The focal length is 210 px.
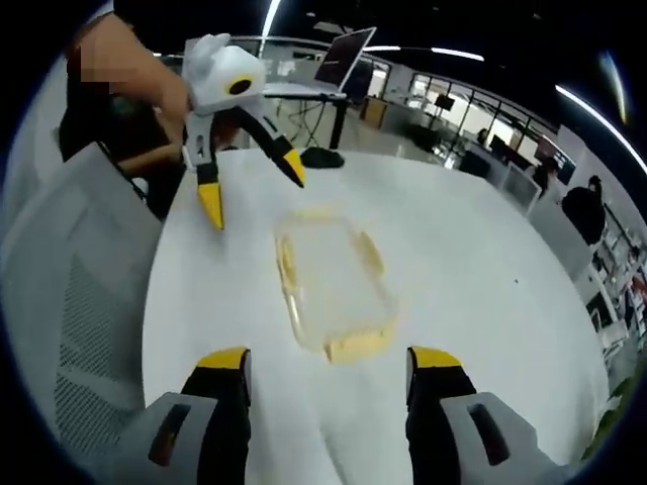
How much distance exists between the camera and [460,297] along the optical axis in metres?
0.25

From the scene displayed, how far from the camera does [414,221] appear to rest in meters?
0.36

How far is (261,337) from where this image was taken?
17.3 centimetres

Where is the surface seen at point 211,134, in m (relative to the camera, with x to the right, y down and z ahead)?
(-0.126, -0.124, 0.187)

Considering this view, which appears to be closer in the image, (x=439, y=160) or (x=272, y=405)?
(x=272, y=405)

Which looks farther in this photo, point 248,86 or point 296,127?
point 296,127

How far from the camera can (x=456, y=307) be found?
0.780 feet

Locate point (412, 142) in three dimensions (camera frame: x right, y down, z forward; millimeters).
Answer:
(1905, -2313, 4058)

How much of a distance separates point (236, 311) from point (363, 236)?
0.19 meters

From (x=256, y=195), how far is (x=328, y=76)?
1.749ft

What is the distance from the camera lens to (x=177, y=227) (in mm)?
242

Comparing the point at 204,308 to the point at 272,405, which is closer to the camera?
the point at 272,405

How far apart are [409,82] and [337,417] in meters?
6.17

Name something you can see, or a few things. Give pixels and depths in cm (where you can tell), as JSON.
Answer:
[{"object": "clear plastic food container", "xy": [331, 287]}, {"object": "grey mesh chair", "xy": [71, 303]}, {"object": "laptop", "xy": [344, 51]}, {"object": "white table", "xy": [485, 273], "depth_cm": 30.2}]

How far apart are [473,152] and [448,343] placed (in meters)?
4.30

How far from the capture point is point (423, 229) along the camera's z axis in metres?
0.34

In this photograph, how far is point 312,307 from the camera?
205 mm

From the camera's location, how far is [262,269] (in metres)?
0.23
